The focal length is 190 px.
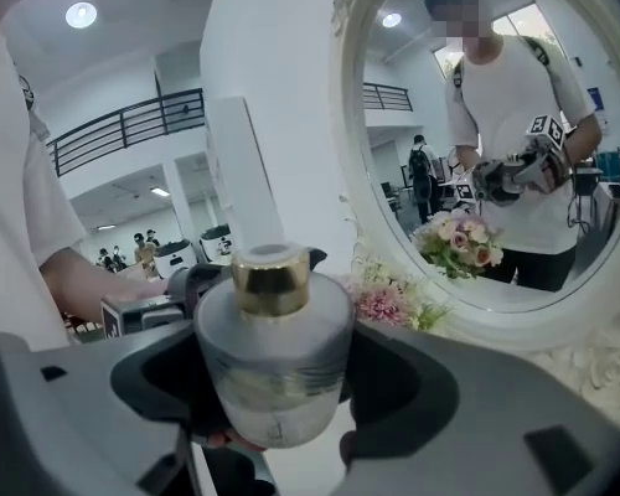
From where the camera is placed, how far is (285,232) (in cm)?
105.9

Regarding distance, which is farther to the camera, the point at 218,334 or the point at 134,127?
the point at 134,127

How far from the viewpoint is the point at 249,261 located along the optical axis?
0.200 ft

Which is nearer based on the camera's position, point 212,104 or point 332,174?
point 332,174

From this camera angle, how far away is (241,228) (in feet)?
3.23

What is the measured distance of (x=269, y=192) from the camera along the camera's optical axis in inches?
40.58

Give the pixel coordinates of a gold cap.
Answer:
(269, 278)

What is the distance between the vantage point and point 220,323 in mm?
65

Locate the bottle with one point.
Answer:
(272, 355)

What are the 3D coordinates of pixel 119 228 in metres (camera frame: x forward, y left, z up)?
(3.084, 4.537, 0.373)

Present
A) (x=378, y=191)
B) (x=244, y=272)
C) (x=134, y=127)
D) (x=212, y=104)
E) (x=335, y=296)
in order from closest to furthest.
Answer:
1. (x=244, y=272)
2. (x=335, y=296)
3. (x=378, y=191)
4. (x=212, y=104)
5. (x=134, y=127)

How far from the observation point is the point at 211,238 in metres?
2.08

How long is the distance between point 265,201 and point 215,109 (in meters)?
0.63

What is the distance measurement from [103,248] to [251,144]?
5.11 metres

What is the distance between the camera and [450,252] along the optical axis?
1.255ft

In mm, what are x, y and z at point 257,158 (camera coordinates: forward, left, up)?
(966, 293, 518)

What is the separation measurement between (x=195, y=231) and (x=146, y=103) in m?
2.57

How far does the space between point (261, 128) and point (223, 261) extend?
119.7cm

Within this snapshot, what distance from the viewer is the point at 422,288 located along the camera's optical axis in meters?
0.24
